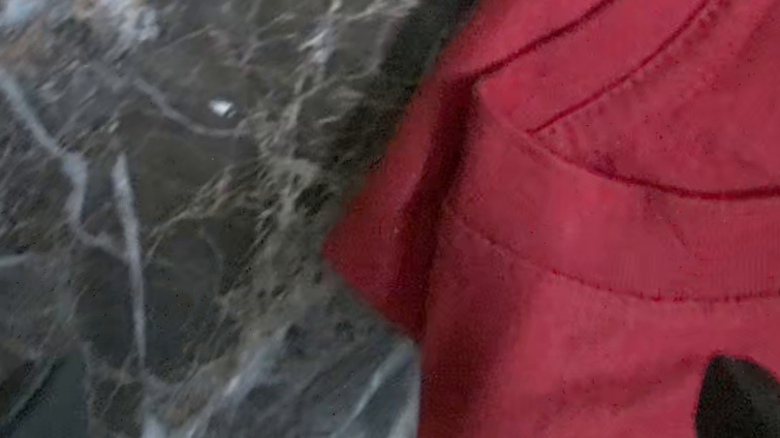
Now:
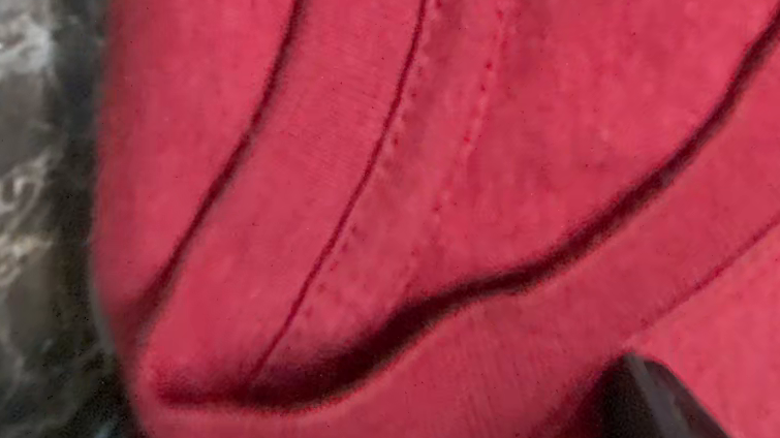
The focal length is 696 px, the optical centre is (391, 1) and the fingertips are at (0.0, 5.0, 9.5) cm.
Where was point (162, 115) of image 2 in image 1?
out of view
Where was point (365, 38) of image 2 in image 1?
[654, 13]
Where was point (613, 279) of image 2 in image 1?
[728, 231]
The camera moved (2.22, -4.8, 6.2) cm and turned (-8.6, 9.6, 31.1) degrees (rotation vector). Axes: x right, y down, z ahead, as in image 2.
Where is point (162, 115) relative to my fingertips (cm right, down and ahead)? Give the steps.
In image 1: out of view, so can't triangulate
Estimated depth: about 8.1 cm
Right of the camera = (x - centre x) * depth / focal length = (162 - 391) * 8.1 / 696 = -2.7 cm
Down from the camera = (y - centre y) * depth / focal length = (115 - 1) * 8.1 / 696 = 1.3 cm
From the fingertips = (right, down, depth) - fingertips = (-2.7, 1.3, 8.1) - (0.0, 5.0, 9.5) = (-2.7, -3.7, -1.4) cm
If I closed now, would that point be between the fingertips? no
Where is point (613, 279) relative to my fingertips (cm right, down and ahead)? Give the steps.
In image 1: (728, 231)
Lens distortion: small
Corrected for the turn = (728, 231) rotated by (8.6, -9.6, -31.1) degrees = (630, -45)
Shift in y = -45 - 279 = -324 px
Pixels from centre = -45 - 1 = -46 px
Depth = (focal length * move down - pixels from centre * move ahead) / shift = (696 * (-4.8) - (-46) * 6.2) / (-324) = (-3340.8 - (-285.2)) / (-324) = -3055.6 / (-324) = 9.4 cm
Right of the camera: about 3.0 cm
Down from the camera: about 3.5 cm
From the fingertips = (right, down, depth) - fingertips = (3.0, 3.5, 9.4) - (0.0, 5.0, 9.5) = (3.0, -1.5, -0.1) cm
If I closed now, would that point be between the fingertips? maybe
